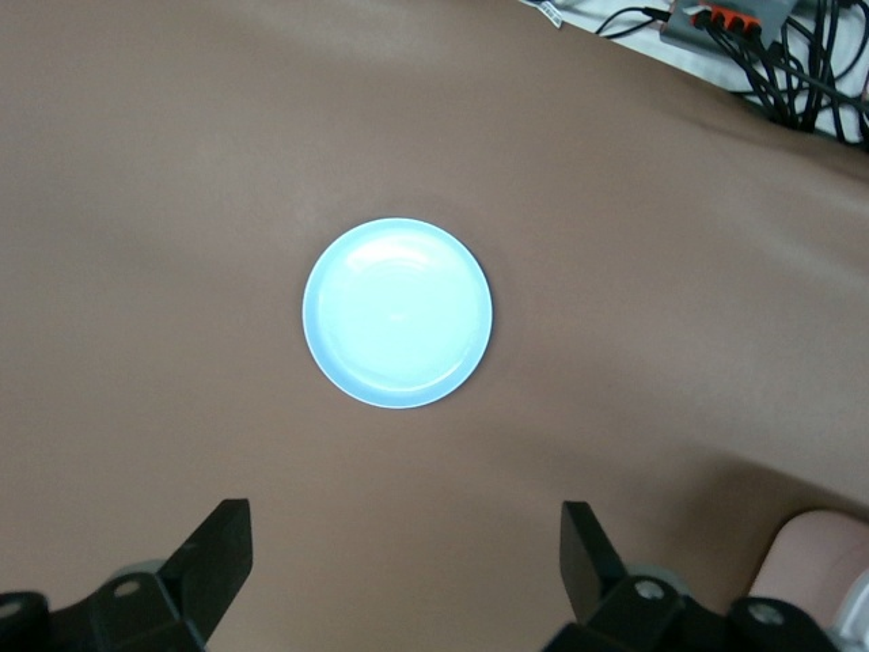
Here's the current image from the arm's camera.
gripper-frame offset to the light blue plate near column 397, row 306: Left by 3.2 centimeters, up by 5.6 centimeters, forward by 36.8 centimeters.
